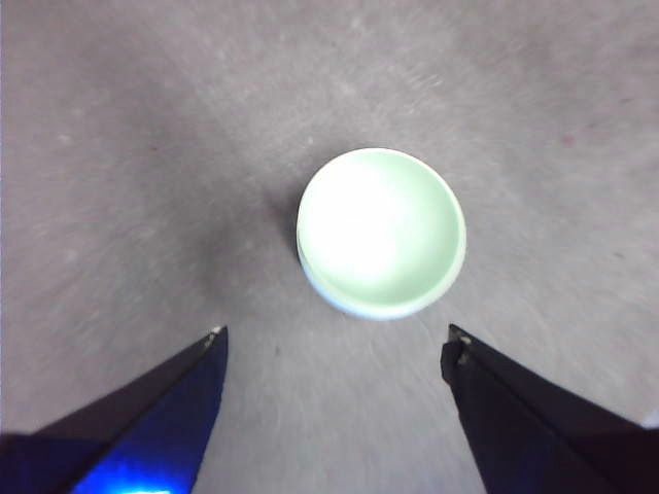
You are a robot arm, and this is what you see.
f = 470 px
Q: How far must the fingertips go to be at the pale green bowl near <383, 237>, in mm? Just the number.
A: 333
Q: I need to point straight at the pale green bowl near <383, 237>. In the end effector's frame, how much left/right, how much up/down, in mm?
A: right: 46; down: 80
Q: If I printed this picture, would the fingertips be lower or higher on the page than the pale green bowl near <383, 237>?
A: lower
